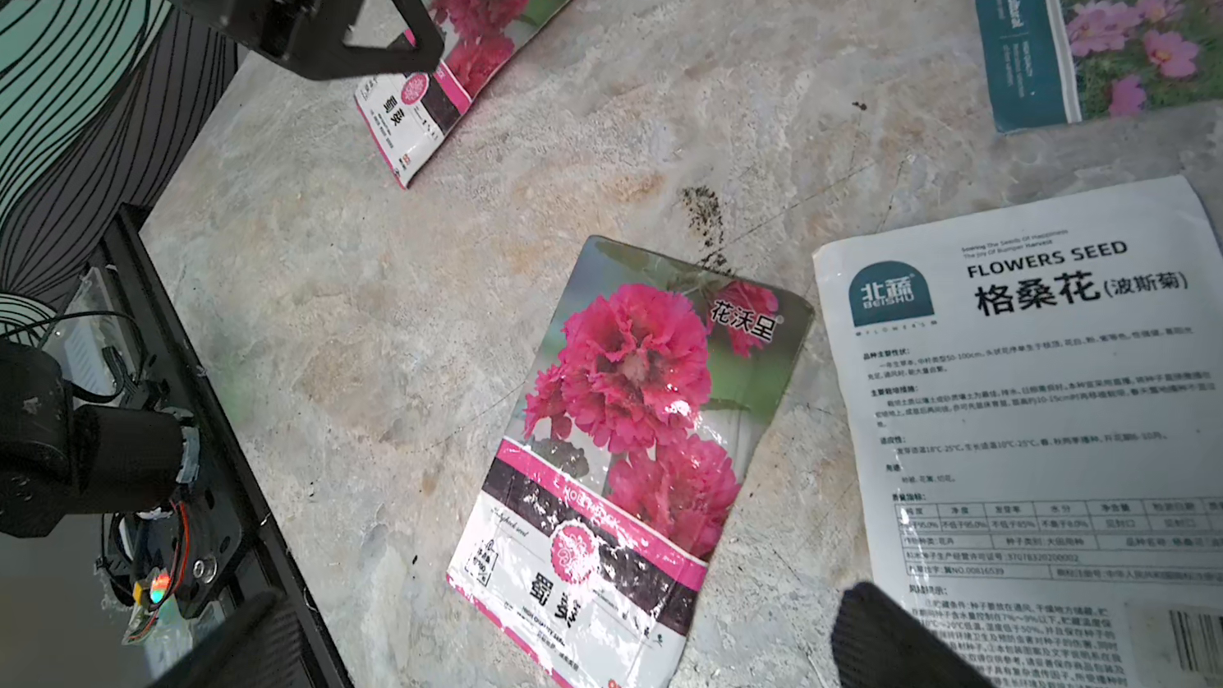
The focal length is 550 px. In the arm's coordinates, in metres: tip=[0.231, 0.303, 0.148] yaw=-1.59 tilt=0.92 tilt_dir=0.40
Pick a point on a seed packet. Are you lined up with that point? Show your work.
Seed packet: at (671, 345)
Going straight down, the gripper lands at: (726, 566)
Gap right in the picture ≈ -0.015 m
Gap up in the picture ≈ 0.084 m
Picture right, in the arm's axes = (cos(yaw), sin(yaw)) = (cos(-1.59), sin(-1.59)) = (-0.019, -1.000)
Picture up, in the arm's axes = (-sin(yaw), cos(yaw)) = (1.000, -0.019)
Move = gap right · picture right + gap up · picture up = -0.015 · (-0.019, -1.000) + 0.084 · (1.000, -0.019) = (0.084, 0.013) m
New position = tip + move = (0.231, 0.303) + (0.084, 0.013) = (0.315, 0.316) m
Length of the move = √(0.084² + 0.013²) = 0.085 m
Lined up (within 0.02 m)? 0.085 ≥ 0.02, so no
